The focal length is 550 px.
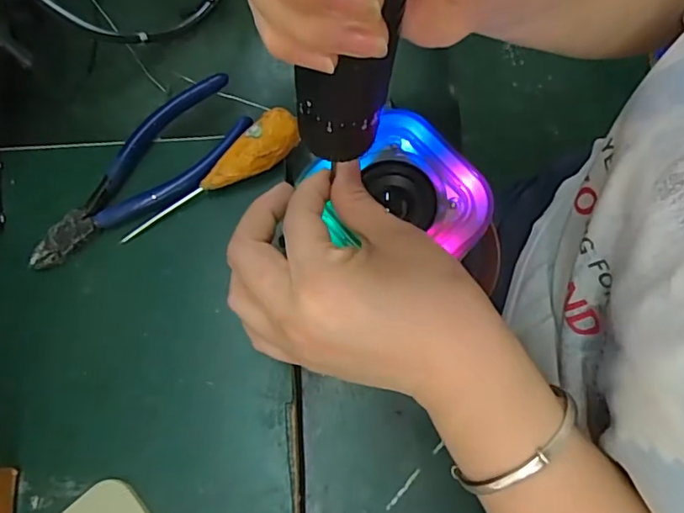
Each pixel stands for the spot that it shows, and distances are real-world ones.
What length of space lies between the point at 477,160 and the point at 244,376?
1.190 ft

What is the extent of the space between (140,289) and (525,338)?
257 millimetres

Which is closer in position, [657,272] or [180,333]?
[657,272]

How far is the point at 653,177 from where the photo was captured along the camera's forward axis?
23.5cm

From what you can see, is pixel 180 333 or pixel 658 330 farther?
pixel 180 333

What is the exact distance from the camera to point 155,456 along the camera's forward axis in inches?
11.70

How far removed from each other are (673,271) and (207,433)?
24.0 cm

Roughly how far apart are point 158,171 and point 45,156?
73 millimetres

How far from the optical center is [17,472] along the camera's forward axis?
11.53 inches

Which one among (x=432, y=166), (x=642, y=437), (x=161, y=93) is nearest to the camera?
(x=642, y=437)

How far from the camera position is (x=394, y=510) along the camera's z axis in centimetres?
30.9

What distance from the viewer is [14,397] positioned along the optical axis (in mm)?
307

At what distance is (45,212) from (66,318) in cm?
6.8

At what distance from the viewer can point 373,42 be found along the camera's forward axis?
0.504ft

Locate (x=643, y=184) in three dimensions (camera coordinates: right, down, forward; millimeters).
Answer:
(132, -32, 241)

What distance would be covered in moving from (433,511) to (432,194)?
178 mm

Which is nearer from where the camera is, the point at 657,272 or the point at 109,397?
the point at 657,272

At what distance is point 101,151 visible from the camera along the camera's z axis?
0.35 meters

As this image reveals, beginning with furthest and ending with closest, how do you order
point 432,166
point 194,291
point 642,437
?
1. point 194,291
2. point 432,166
3. point 642,437

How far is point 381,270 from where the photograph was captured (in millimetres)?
224

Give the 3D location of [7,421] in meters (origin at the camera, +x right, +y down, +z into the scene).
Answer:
(-0.185, 0.091, 0.304)

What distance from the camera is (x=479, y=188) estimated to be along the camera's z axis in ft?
0.95

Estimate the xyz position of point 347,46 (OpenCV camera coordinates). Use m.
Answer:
(0.002, -0.060, 0.156)
